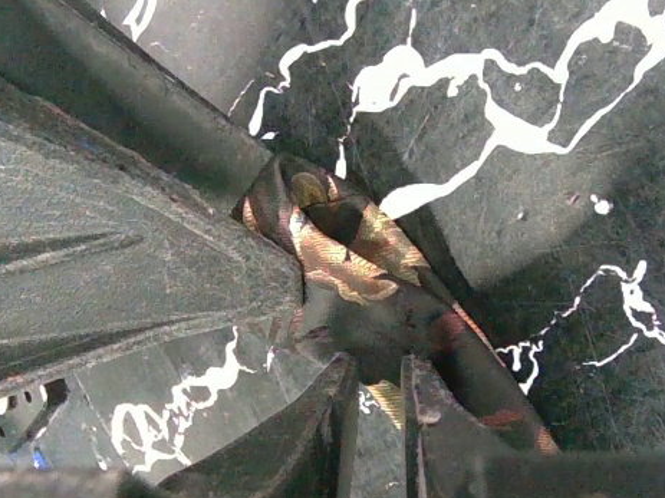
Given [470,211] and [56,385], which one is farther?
[56,385]

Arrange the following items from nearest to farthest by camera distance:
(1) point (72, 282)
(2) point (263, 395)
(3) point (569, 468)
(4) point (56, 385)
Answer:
(3) point (569, 468)
(1) point (72, 282)
(2) point (263, 395)
(4) point (56, 385)

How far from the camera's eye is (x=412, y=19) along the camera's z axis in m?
0.141

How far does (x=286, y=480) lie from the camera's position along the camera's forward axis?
74 millimetres

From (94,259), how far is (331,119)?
6.9 centimetres

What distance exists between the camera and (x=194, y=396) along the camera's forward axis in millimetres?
215

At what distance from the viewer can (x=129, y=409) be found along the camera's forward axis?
24.2 cm

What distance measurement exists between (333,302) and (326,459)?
0.039 metres

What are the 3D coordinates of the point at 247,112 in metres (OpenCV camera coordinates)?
(-0.022, -0.037, 0.177)

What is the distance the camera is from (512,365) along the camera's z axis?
5.48 inches

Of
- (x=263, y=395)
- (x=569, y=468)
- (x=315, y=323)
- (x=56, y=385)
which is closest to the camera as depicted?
(x=569, y=468)

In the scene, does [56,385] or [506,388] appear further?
[56,385]

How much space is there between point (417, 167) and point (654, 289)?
0.059 metres

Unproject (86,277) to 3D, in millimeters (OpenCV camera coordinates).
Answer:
(-43, 5, 117)

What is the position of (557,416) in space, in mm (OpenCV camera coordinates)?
(51, 38, 134)

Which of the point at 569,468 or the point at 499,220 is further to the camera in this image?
the point at 499,220

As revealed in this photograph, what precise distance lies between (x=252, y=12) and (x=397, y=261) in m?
0.078

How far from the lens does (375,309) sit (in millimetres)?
135

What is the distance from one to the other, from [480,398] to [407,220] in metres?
0.046

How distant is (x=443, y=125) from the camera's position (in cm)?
14.0

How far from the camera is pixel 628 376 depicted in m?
0.123

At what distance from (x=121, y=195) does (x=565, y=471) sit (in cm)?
9.5

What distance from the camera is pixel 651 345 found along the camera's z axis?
0.390ft
